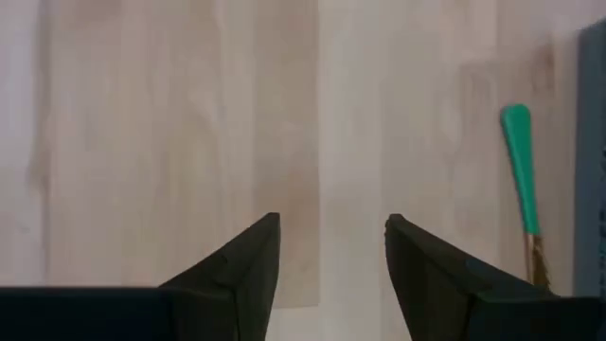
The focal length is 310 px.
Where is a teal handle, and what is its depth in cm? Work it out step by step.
Position in the image: (516, 113)
Endpoints: (514, 105), (532, 234)
Span in pixels = sqrt((532 - 514)^2 + (234 - 105)^2) = 130 px
Physical span: about 10.1 cm
Depth = focal length * physical span / span in pixels = 310 * 10.1 / 130 = 24.1 cm
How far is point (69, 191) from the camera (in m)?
0.212
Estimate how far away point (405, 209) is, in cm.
23.0
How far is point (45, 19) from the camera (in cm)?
21.3
